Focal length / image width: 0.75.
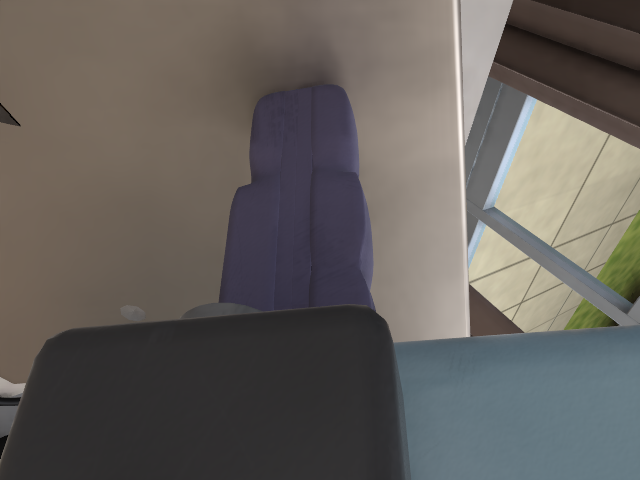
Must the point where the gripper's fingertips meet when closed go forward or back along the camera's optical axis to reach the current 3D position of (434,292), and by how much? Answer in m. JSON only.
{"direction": "forward", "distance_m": 0.062}

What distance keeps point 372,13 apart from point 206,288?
11.6cm

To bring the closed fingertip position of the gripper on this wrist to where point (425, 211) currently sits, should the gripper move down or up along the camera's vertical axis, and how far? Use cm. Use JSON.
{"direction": "down", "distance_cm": 2.2}

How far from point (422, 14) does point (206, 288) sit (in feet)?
0.397

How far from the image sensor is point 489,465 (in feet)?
0.160

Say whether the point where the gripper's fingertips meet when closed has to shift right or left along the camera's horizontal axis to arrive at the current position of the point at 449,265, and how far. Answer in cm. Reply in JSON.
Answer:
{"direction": "right", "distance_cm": 4.6}

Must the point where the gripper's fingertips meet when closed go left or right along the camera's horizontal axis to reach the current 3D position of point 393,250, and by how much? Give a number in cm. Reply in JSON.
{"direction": "right", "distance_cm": 2.6}

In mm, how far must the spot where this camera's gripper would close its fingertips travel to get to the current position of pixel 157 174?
48

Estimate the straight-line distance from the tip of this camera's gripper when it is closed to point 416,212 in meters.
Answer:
0.047

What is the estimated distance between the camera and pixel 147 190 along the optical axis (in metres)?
0.139

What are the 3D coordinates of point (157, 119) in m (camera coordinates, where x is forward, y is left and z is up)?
(0.119, 0.040, 0.030)

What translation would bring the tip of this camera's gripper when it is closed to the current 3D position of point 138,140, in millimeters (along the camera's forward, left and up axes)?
(9, 45, -4)

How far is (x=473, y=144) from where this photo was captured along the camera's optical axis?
60.35 inches

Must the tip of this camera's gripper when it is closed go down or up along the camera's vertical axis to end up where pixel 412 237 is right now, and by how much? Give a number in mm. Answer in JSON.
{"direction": "down", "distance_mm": 29}

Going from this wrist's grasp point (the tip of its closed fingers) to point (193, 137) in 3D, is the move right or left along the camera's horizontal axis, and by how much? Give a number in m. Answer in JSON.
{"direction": "left", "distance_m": 0.030}

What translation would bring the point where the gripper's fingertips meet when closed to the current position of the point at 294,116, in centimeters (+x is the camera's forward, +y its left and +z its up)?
(-1.1, 0.3, -0.4)

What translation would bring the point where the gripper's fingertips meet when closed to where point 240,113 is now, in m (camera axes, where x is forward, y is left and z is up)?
(0.002, 0.017, 0.001)

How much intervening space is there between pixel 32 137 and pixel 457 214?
4.65 inches

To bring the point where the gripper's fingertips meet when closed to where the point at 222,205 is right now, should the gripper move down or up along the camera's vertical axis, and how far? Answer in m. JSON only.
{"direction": "down", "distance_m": 0.020}

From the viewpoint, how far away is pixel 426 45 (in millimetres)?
102
